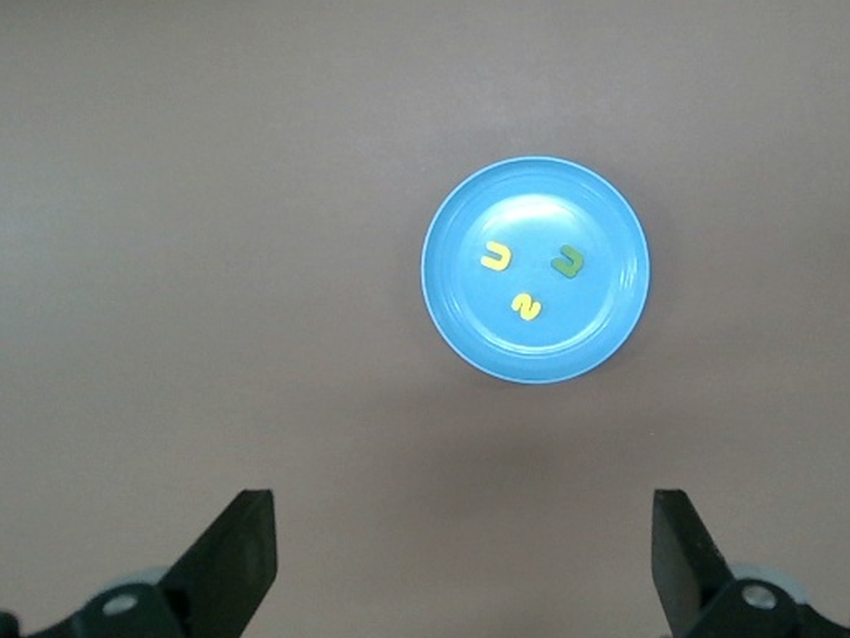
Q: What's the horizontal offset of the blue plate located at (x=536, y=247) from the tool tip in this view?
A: Looks like 3.7 cm to the right.
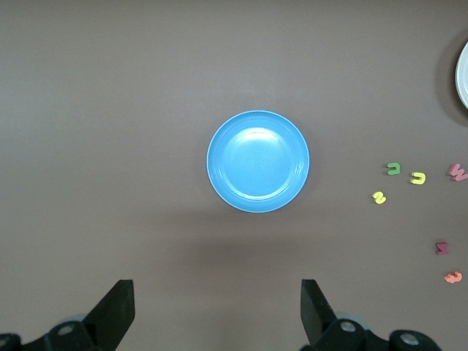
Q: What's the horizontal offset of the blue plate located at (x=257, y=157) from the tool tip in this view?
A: Looks like 5.2 cm to the right.
